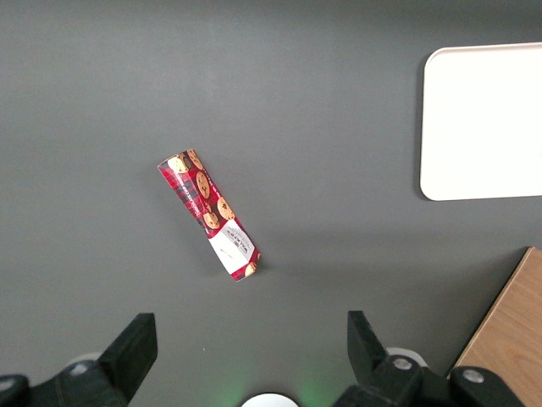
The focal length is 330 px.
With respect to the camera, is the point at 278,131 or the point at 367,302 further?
the point at 367,302

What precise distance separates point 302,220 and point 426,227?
0.241 meters

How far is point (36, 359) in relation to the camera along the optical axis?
0.691 m

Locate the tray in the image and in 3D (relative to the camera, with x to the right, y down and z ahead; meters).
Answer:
(475, 128), at (0.369, -0.145, 0.596)

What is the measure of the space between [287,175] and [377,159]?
0.169 metres

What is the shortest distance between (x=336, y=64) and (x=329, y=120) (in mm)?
96

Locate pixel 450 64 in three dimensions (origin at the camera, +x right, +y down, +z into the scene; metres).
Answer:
(0.313, -0.254, 0.575)

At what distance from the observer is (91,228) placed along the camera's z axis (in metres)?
0.635

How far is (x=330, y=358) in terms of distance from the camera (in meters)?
0.692

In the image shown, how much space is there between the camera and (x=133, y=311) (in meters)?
0.670

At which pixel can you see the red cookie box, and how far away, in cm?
(209,213), 56.1 cm

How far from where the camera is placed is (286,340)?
68.4cm

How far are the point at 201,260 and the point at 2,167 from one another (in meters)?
0.408

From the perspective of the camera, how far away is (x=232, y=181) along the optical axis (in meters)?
0.619

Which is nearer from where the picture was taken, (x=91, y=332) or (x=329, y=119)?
(x=329, y=119)

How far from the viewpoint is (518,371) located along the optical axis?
0.564 metres

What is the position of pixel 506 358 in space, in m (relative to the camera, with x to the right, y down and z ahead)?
(0.421, 0.272, 0.592)

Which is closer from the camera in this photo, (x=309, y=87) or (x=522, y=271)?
(x=309, y=87)

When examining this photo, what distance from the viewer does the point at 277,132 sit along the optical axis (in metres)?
0.601
